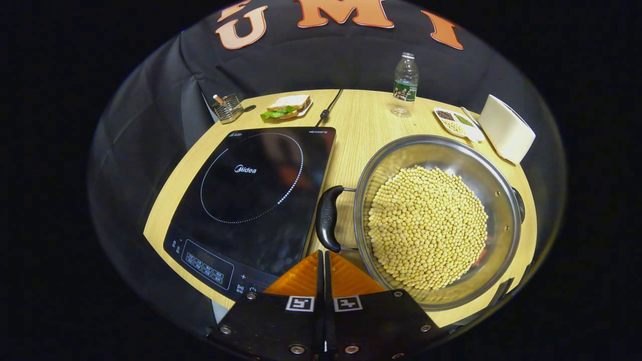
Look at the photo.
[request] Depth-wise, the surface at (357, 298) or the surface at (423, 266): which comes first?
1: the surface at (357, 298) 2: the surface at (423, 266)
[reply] 1: the surface at (357, 298)
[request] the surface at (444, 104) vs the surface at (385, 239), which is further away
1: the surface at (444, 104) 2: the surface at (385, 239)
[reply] 1: the surface at (444, 104)
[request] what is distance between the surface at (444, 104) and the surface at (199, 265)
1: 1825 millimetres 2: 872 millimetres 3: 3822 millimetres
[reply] 2: 872 millimetres
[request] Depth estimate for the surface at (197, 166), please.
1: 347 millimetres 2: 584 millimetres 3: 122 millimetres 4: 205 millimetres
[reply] 1: 347 millimetres
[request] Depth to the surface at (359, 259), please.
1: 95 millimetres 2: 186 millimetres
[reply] 2: 186 millimetres
